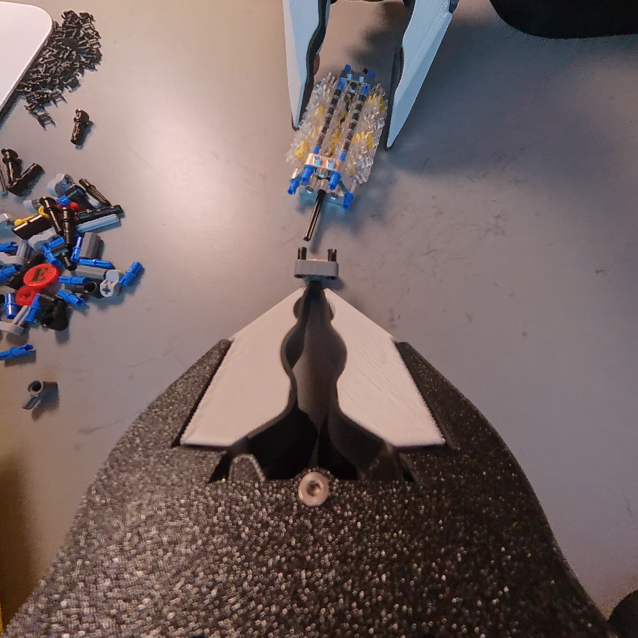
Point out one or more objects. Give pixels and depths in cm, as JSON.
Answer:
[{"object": "grey table", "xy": [483, 241], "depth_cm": 16.9}, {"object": "black axle", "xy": [312, 221], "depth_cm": 16.4}]

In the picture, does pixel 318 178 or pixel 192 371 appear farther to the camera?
pixel 318 178

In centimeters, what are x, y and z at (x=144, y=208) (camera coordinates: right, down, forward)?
(-11.2, -7.0, 17.1)

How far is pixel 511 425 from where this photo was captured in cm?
13.9

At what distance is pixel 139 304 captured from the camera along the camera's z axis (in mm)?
153

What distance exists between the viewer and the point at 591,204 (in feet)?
0.58

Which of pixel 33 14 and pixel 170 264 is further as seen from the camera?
pixel 33 14

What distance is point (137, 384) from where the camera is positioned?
0.14m

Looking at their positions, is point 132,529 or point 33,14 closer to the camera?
point 132,529

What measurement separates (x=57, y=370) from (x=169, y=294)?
68 mm

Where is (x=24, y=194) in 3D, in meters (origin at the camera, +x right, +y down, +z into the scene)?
(-0.188, -0.080, 0.171)

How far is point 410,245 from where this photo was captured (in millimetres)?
168

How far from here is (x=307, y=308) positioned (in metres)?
0.12

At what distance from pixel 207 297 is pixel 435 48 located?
0.626ft

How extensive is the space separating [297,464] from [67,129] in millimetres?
269

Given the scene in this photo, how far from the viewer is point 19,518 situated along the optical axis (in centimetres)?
12.3

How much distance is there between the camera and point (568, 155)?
0.623 ft

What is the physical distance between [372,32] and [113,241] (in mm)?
262
